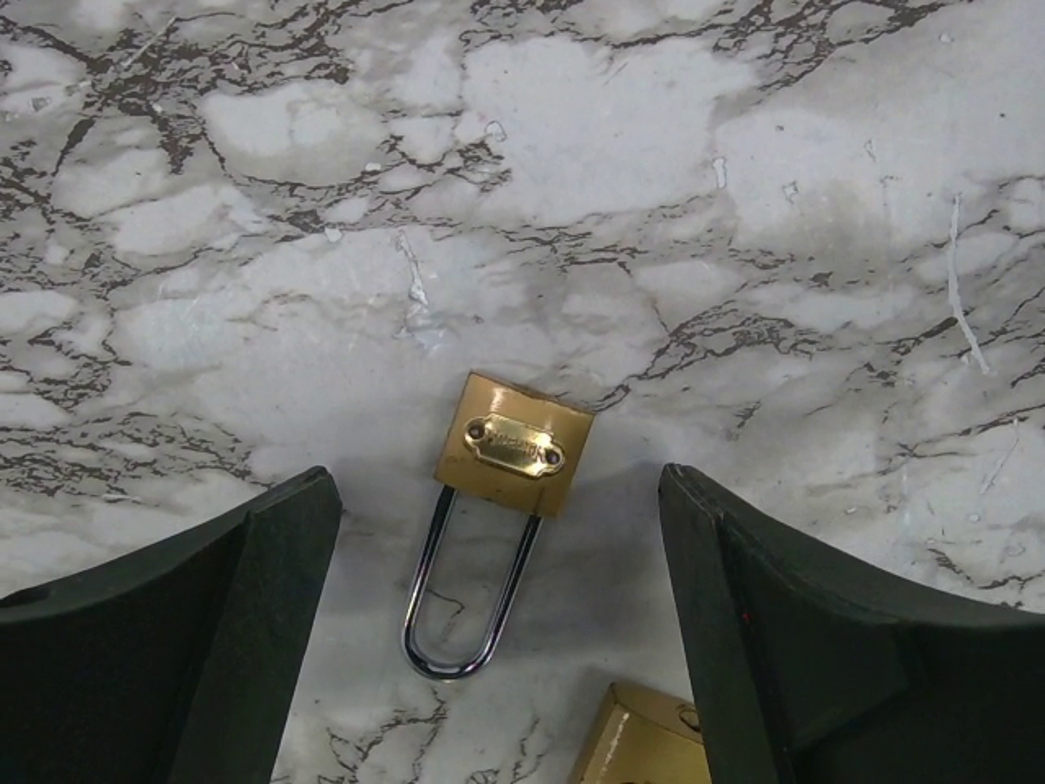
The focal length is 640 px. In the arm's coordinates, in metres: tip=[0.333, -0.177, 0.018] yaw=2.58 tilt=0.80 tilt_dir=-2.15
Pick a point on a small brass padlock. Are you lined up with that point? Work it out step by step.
Small brass padlock: pixel (513, 448)
Spot straight below the gripper: (497, 480)
Gap right in the image ~ 0.004 m
Gap up in the image ~ 0.009 m
Image right, in the arm's axes = (cos(yaw), sin(yaw)) = (cos(2.58), sin(2.58)) = (-0.846, 0.533)
Image up, in the arm's axes = (-sin(yaw), cos(yaw)) = (-0.533, -0.846)
Move = gap right * image right + gap up * image up = 0.004 * (-0.846, 0.533) + 0.009 * (-0.533, -0.846) = (-0.008, -0.005) m
Goal = tip + move = (0.333, -0.177) + (-0.008, -0.005) = (0.325, -0.182) m
Length of the move = sqrt((-0.008)**2 + (-0.005)**2) = 0.009 m
Lined up (within 0.02 m)? 0.009 < 0.02, so yes
